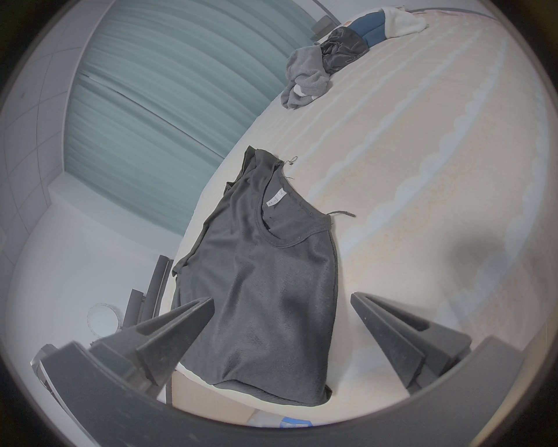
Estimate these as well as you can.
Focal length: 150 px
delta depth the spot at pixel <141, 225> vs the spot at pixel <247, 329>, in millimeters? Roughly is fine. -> 1758 mm
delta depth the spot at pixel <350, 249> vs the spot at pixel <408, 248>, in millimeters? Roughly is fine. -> 30 mm
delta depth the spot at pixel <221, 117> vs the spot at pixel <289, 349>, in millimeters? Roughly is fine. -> 1142 mm
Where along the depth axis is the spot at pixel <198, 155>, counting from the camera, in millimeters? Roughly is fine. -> 1461 mm
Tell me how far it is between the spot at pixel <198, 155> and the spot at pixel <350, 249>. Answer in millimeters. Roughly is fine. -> 1827 mm
